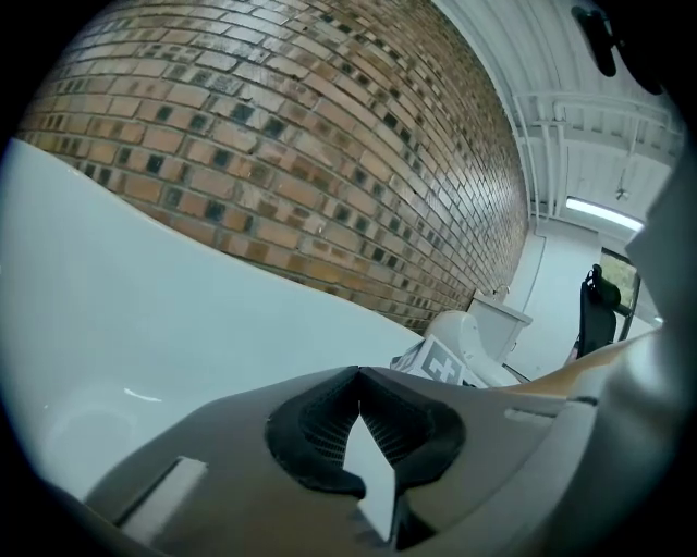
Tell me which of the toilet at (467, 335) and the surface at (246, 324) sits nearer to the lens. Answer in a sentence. Of the toilet at (467, 335) and the surface at (246, 324), the one in front from the camera's view is the surface at (246, 324).
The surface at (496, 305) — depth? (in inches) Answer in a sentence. The estimated depth of the surface at (496, 305) from the camera is 39.5in.
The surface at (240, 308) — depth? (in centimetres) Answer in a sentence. The surface at (240, 308) lies at roughly 33.5cm from the camera.
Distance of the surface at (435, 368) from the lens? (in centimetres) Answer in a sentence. Along the camera's viewing axis, the surface at (435, 368) is 15.5cm out.
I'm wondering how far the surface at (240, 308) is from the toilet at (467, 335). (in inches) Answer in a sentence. The toilet at (467, 335) and the surface at (240, 308) are 39.2in apart.
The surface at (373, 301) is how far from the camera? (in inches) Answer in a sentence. The z-distance from the camera to the surface at (373, 301) is 24.8in.
